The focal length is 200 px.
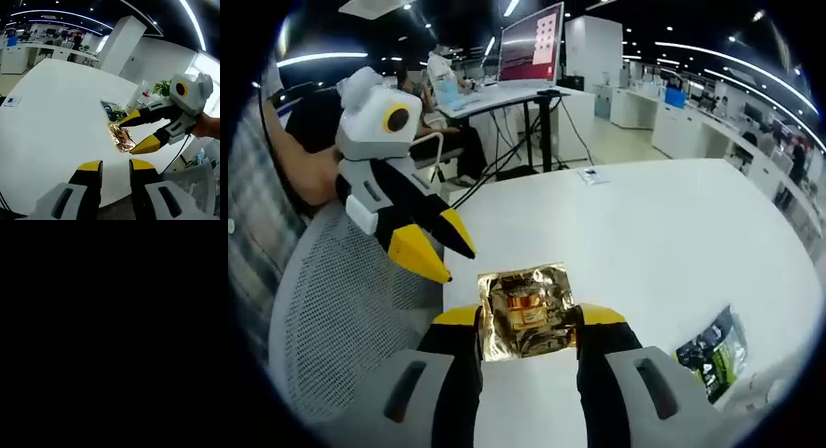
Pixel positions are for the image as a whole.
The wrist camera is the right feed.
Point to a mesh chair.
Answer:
(340, 317)

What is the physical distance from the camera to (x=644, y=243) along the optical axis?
0.274m

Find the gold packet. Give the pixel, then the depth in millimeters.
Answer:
(526, 311), 115 millimeters

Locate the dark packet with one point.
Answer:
[712, 352]

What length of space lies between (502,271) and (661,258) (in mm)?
239

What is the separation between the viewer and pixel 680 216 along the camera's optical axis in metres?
0.312

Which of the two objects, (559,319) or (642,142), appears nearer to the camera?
(559,319)

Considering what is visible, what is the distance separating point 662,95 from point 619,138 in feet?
3.481

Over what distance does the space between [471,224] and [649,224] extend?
316 mm

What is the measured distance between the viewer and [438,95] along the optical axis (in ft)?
1.615

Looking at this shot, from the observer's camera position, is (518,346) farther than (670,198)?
No

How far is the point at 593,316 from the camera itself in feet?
0.295

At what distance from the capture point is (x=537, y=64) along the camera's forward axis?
1.253ft

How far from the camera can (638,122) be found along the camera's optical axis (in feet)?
9.435

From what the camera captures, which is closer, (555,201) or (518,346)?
(518,346)

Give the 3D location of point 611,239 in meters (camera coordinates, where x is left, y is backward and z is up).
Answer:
(-0.128, -0.289, -0.029)

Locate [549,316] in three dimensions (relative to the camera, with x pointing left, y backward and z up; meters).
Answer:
(-0.013, -0.114, -0.061)

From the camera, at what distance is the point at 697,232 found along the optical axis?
27.5cm

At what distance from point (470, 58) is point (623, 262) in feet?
18.645

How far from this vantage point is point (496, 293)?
123mm
